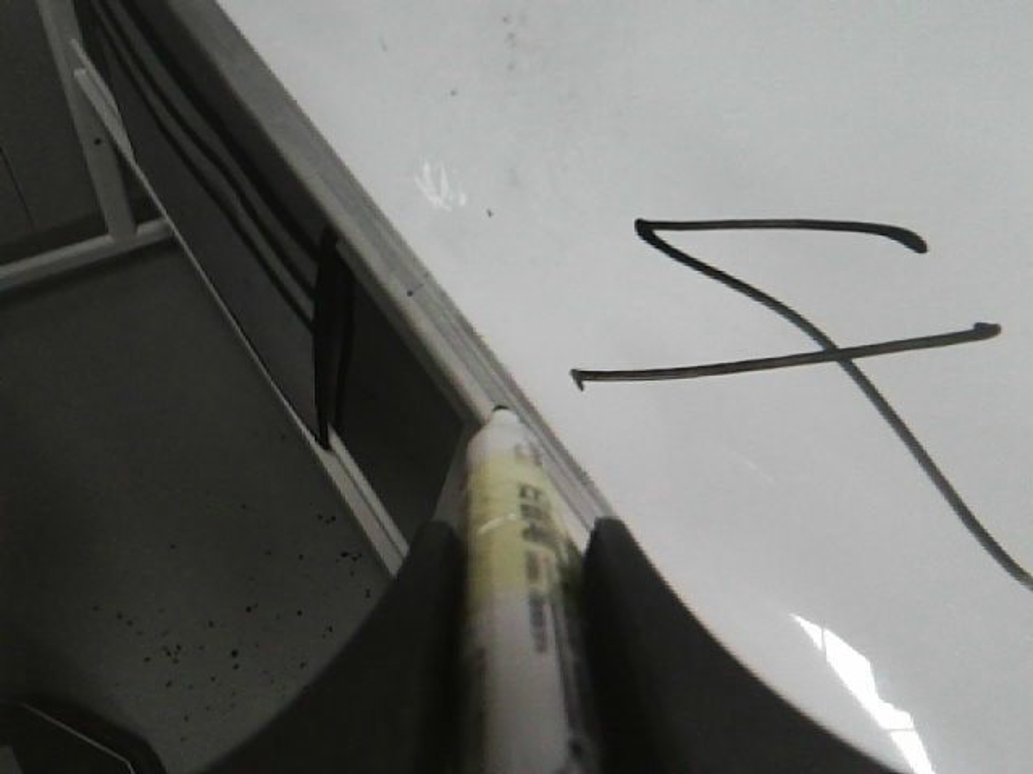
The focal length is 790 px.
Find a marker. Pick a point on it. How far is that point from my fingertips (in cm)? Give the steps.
Where the fingertips would meet: at (528, 584), depth ≈ 11.7 cm
Marker: at (528, 721), depth ≈ 7.3 cm
Ahead = object depth - fingertip depth = 7.3 - 11.7 = -4.4 cm
Right of the fingertips ≈ 0.0 cm
Down from the fingertips ≈ 0.0 cm
Straight-line distance = √(ahead² + right² + down²) = √((-4.4)² + 0.0² + 0.0²) = 4.4 cm
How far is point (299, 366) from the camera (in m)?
0.617
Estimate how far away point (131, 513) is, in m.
1.072
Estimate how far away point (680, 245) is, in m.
0.265
